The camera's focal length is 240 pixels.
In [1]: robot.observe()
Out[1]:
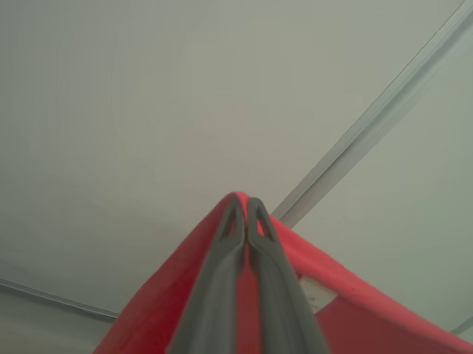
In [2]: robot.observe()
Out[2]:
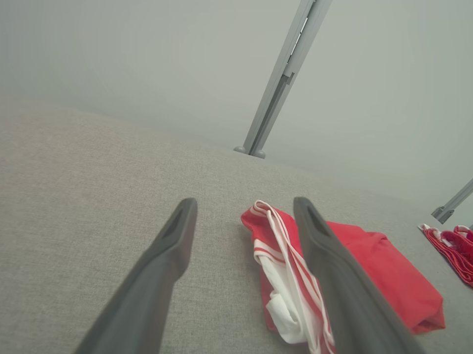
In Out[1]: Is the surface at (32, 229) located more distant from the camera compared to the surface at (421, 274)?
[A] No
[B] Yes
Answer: [A] No
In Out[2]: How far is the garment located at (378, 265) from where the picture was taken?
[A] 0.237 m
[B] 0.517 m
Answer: [A] 0.237 m
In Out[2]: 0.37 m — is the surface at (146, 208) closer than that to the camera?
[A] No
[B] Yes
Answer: [B] Yes
